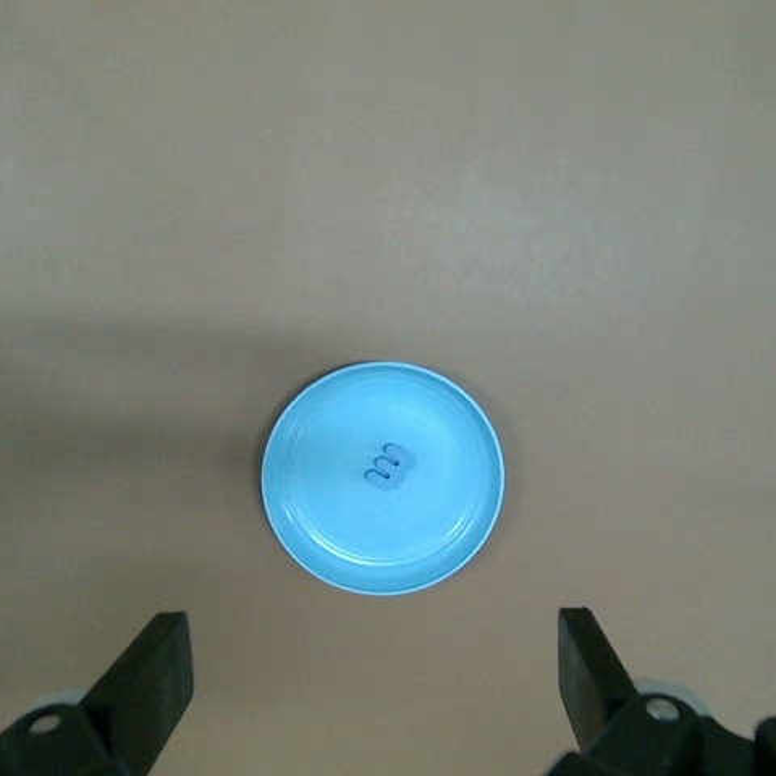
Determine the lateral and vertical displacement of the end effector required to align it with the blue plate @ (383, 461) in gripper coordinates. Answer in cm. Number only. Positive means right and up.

[-1.4, -4.1]

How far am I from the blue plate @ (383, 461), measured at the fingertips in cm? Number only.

35.8

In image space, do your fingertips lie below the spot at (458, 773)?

no

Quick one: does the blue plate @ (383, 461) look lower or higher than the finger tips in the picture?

higher

